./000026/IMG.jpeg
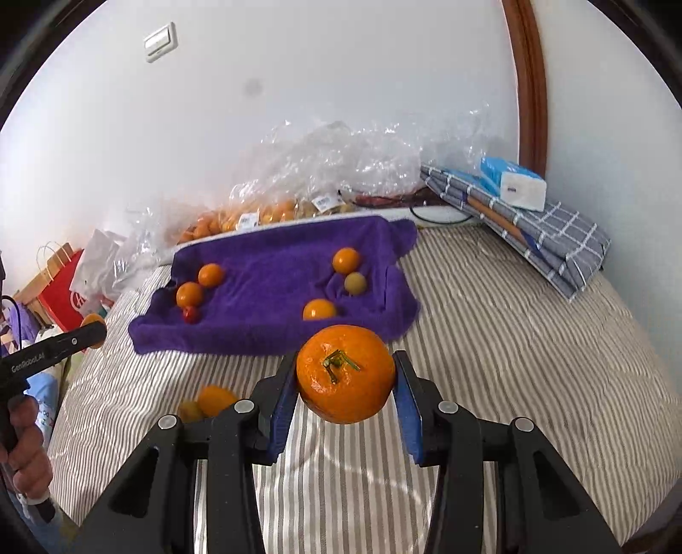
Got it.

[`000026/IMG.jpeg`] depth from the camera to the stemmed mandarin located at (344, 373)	3.8 inches
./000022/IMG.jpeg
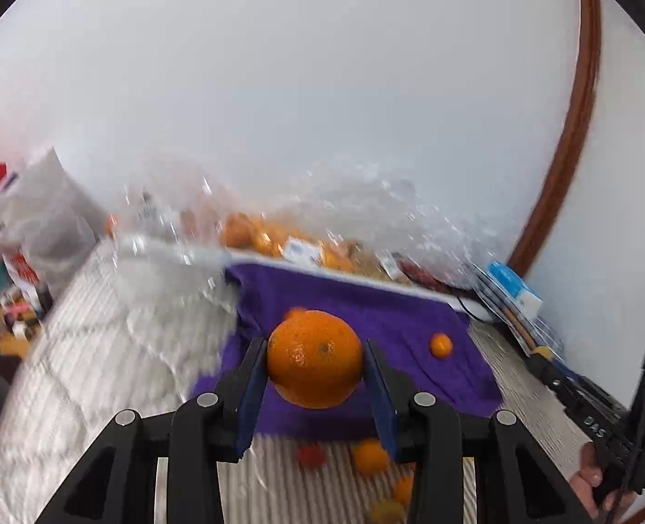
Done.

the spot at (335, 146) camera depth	18.6 inches
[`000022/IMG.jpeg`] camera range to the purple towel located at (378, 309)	16.1 inches
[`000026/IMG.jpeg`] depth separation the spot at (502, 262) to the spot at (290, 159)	6.6 inches
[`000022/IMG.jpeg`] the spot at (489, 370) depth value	12.5 inches
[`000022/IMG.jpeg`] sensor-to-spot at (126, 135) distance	14.8 inches
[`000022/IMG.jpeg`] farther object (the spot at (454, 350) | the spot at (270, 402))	The spot at (454, 350)
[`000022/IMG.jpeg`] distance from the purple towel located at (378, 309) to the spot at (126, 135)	20.6 inches
